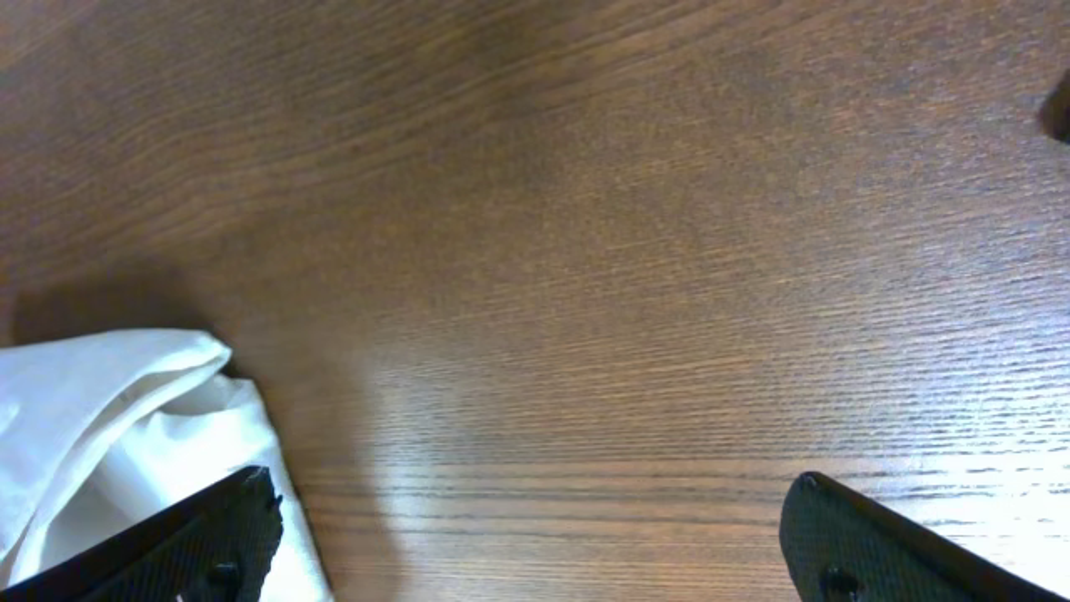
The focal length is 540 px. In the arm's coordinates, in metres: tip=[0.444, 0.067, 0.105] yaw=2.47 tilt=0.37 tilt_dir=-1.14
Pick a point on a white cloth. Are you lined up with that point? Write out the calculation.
White cloth: pixel (131, 427)
Going straight down, the gripper lands at: (632, 318)
Error right in the picture: about -0.219 m
Error up in the picture: about -0.064 m
Picture right, in the arm's axes = (cos(yaw), sin(yaw)) = (cos(2.47), sin(2.47)) = (-0.783, 0.622)
Picture up, in the arm's axes = (-sin(yaw), cos(yaw)) = (-0.622, -0.783)
Move = error right * picture right + error up * picture up = -0.219 * (-0.783, 0.622) + (-0.064) * (-0.622, -0.783) = (0.211, -0.086) m
Target = tip + move = (0.444, 0.067) + (0.211, -0.086) = (0.655, -0.019) m
Distance to move = sqrt(0.211^2 + (-0.086)^2) = 0.228 m
Lined up (within 0.02 m)? 0.228 >= 0.02, so no
